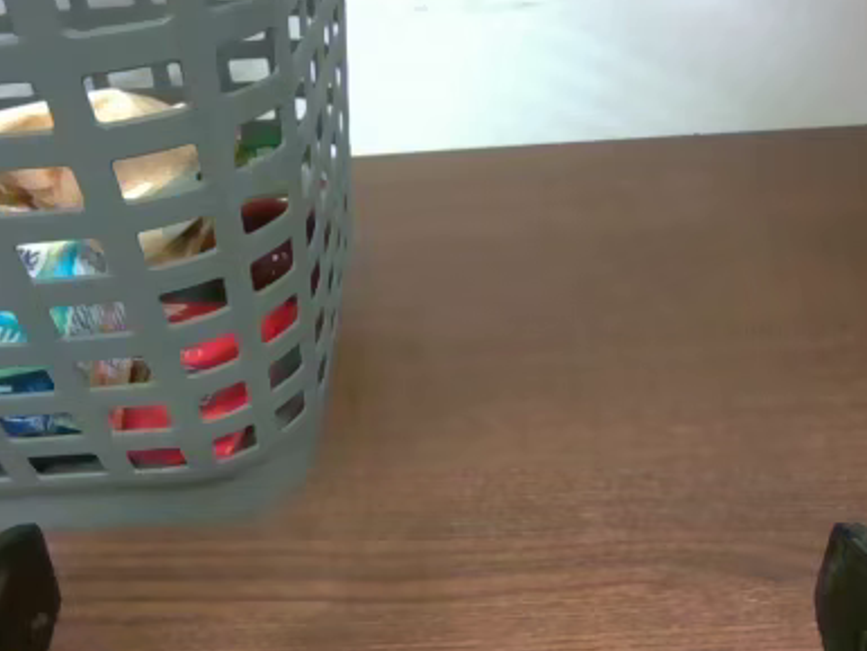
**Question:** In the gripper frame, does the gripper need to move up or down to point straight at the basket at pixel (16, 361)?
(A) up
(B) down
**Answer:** (B) down

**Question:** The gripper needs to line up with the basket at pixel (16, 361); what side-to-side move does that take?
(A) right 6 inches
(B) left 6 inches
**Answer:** (B) left 6 inches

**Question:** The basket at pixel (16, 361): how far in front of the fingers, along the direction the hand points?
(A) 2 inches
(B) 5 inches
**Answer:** (B) 5 inches

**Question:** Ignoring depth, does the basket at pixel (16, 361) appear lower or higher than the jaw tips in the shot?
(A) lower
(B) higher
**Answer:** (B) higher

